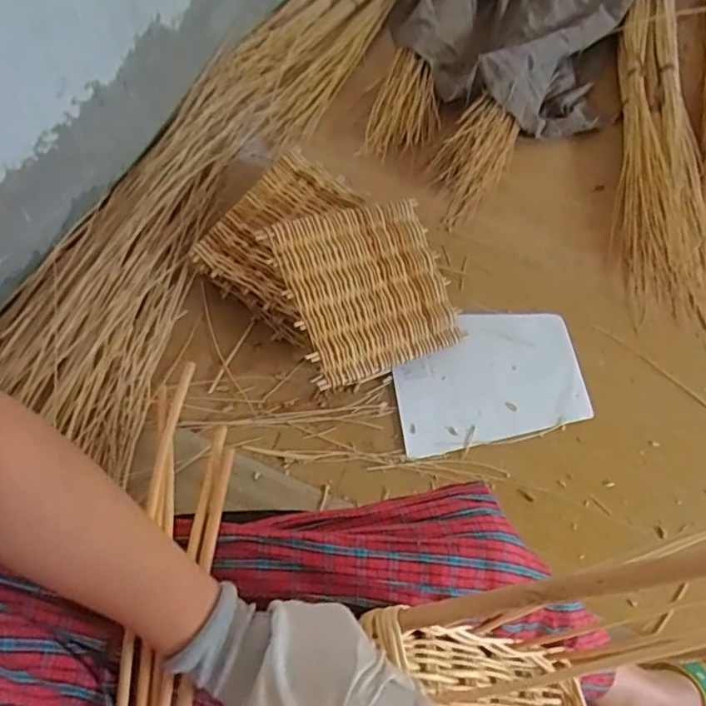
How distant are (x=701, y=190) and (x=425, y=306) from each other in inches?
28.30

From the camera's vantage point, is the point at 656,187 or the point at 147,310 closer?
the point at 147,310

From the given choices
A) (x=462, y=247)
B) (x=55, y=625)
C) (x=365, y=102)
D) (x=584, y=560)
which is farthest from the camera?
(x=365, y=102)

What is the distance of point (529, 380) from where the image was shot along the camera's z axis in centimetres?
102.1

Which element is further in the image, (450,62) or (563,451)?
(450,62)

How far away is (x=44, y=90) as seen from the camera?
2.722 feet

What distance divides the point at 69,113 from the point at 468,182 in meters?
0.725

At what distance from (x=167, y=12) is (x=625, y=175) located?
0.938 meters

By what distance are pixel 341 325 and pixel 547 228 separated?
0.535 m

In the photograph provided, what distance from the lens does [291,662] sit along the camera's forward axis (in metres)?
0.356

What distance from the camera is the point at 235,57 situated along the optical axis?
123.3cm

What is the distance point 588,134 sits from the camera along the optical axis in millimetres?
1364

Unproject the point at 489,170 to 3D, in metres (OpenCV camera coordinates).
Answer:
(0.280, -0.374, 1.216)

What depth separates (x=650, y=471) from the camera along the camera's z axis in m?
0.962

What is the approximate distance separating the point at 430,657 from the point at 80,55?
2.955 feet

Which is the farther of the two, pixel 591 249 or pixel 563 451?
pixel 591 249

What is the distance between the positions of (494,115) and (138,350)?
0.864m

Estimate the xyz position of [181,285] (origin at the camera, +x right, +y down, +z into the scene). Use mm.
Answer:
(-286, -113, 992)

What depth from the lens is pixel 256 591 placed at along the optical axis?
1.486 ft

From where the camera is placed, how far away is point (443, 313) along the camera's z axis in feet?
3.373

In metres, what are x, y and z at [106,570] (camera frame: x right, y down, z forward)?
(-0.146, 0.129, 0.352)

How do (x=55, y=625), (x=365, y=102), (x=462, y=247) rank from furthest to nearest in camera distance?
(x=365, y=102), (x=462, y=247), (x=55, y=625)

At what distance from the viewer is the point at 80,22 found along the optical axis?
831 millimetres
